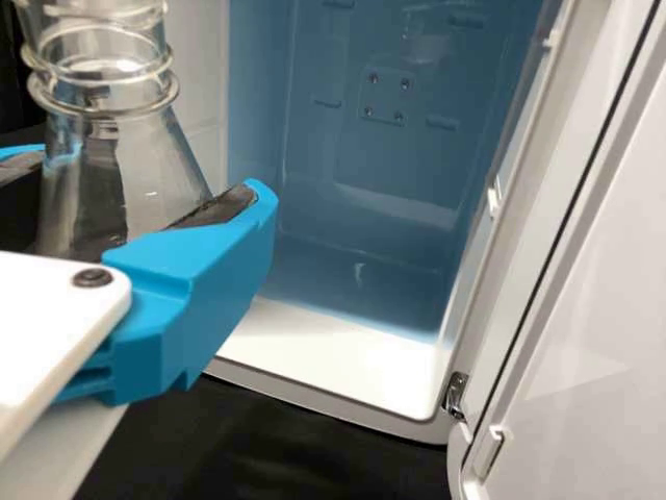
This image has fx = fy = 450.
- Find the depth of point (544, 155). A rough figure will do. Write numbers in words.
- Twenty-two centimetres.
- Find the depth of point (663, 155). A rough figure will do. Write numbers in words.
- Sixteen centimetres.
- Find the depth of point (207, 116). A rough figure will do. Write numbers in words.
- Thirty-three centimetres.
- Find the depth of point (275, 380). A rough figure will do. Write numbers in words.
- Thirty-five centimetres.
